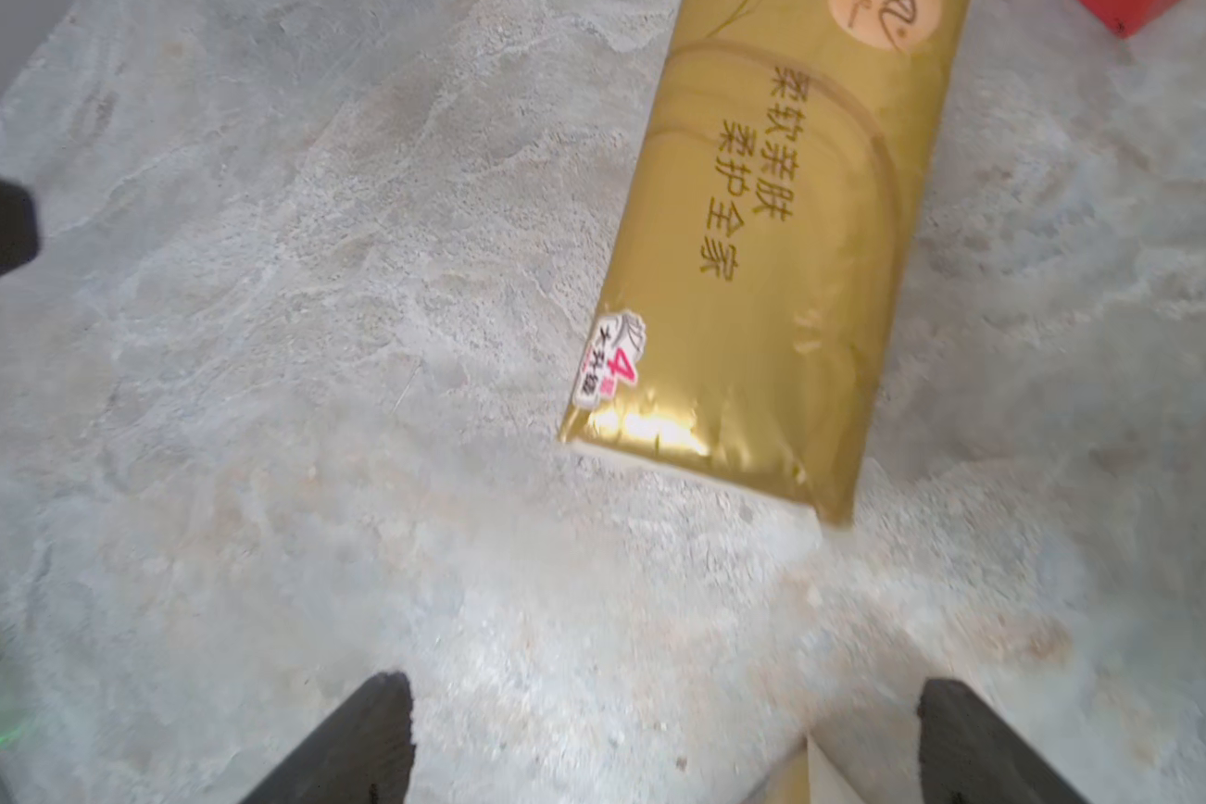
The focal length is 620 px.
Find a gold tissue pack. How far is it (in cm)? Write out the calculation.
Location: (734, 356)
Opposite edges: (635, 171), (911, 234)
Size in pixels = sqrt((911 - 635)^2 + (234 - 171)^2) = 283 px
Actual size ≈ 7.9 cm
Depth = focal length * actual size / size in pixels = 620 * 7.9 / 283 = 17.3 cm
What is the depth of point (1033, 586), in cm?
20.1
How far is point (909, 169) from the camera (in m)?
0.169
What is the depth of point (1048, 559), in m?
0.201
